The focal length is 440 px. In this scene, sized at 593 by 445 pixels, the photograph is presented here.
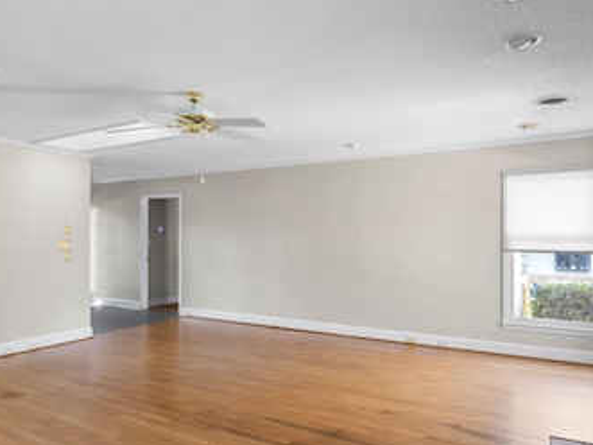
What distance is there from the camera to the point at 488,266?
5046 mm

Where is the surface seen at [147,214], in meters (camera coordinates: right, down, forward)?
(-2.76, -0.14, 8.28)

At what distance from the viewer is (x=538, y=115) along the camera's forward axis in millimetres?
3984

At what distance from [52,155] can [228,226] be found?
264 cm

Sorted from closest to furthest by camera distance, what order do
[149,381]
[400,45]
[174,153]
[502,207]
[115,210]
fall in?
[400,45] → [149,381] → [502,207] → [174,153] → [115,210]

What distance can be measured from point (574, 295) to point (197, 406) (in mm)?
4060

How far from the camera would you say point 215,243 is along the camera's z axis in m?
7.29

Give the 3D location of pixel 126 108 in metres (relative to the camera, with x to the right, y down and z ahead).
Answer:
(-1.48, -0.99, 3.90)

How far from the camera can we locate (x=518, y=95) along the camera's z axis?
3.47 metres

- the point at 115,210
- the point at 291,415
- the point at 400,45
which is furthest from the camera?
the point at 115,210

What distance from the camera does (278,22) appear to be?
2.34 m

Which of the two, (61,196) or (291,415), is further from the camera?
(61,196)

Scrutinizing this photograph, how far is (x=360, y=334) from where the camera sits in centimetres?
589

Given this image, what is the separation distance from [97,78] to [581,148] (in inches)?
184

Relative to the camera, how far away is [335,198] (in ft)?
20.3

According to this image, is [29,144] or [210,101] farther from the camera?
[29,144]

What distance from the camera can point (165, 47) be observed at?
2.66 meters

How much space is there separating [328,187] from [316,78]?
3169 mm

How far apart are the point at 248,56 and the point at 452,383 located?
3.31 m

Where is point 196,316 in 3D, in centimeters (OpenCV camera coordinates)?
(-169, 161, 744)

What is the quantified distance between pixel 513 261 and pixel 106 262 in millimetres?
7288

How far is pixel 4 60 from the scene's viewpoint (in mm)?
2868

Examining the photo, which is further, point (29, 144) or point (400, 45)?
point (29, 144)
